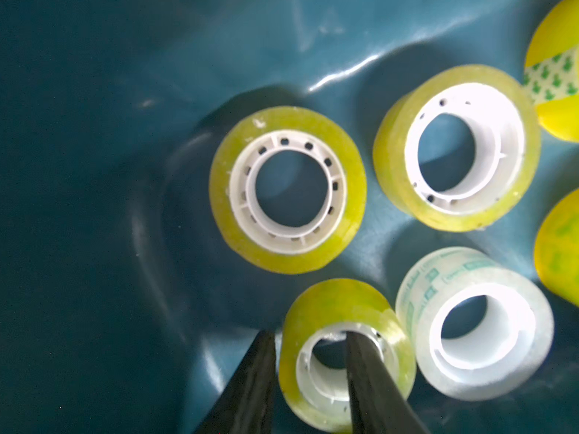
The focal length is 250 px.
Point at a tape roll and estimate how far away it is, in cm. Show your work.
Position in the image: (474, 92)
Edge pixels: (418, 88), (503, 215)
Span in the image = sqrt((503 - 418)^2 + (215 - 88)^2) = 153 px
Real span: about 4.9 cm
Depth = focal length * real span / span in the image = 250 * 4.9 / 153 = 8.0 cm
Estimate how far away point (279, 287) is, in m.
0.10
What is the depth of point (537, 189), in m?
0.10
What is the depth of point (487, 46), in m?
0.09
